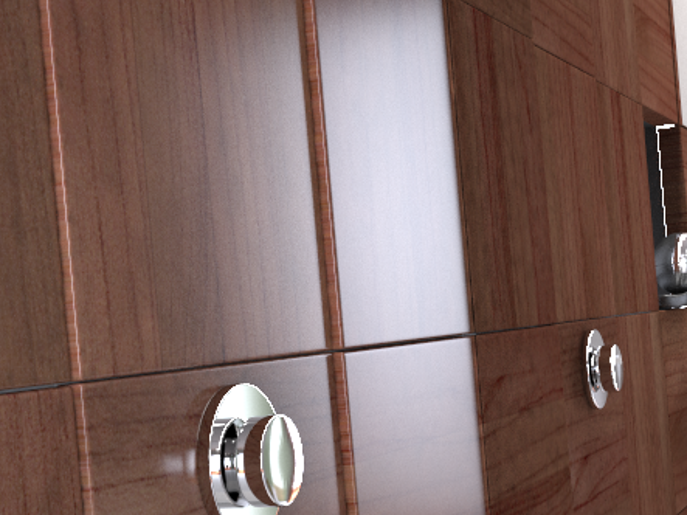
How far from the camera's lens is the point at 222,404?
82cm

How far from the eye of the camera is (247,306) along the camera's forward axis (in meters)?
0.88

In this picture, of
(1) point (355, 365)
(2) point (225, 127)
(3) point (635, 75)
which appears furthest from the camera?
(3) point (635, 75)

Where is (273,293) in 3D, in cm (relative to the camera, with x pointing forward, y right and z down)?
(92, -5, 2)

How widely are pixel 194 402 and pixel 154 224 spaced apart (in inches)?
4.3

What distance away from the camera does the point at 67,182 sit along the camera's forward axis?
718 millimetres

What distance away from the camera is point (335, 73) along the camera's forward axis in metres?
1.03

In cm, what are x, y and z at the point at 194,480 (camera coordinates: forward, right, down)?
(80, -9, 13)

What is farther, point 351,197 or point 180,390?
point 351,197

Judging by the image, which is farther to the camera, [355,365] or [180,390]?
[355,365]

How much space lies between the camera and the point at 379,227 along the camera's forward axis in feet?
3.55

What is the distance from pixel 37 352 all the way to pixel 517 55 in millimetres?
683

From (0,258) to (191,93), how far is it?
217mm

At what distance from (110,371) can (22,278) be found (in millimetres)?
82

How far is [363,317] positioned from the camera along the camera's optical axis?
3.40ft

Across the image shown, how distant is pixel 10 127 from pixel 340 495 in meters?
0.41

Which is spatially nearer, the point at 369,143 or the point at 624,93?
the point at 369,143

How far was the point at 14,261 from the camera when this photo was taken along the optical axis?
678 millimetres

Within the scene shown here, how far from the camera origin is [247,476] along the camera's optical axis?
0.82 m

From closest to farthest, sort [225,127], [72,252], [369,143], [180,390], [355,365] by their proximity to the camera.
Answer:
1. [72,252]
2. [180,390]
3. [225,127]
4. [355,365]
5. [369,143]

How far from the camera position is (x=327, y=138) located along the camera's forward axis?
1.01 meters

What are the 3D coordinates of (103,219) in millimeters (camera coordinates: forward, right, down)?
(745, -130, -20)

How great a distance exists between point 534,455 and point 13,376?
2.21 feet
